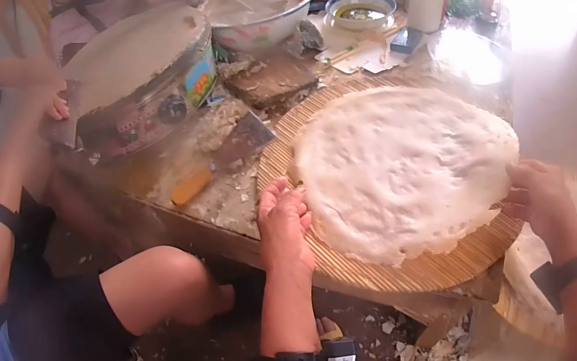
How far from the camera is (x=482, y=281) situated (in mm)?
400

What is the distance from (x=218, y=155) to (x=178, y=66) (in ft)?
0.559

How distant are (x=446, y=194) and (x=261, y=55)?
0.512 meters

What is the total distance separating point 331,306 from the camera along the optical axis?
86.7 centimetres

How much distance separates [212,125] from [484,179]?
47.6 centimetres

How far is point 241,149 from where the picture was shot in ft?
1.936

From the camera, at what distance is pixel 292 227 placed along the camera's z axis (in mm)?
381

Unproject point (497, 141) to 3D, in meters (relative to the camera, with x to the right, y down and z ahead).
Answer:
(0.310, -0.062, 0.467)

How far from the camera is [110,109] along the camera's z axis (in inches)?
21.29

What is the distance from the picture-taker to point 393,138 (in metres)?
0.561

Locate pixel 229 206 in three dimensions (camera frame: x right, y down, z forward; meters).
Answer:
(-0.092, 0.039, 0.546)

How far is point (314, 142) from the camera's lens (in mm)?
573

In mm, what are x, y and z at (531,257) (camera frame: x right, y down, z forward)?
(450, 147, 546)

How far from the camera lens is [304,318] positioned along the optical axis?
1.198 ft

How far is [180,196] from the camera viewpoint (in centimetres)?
55.0

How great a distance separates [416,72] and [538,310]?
0.535m
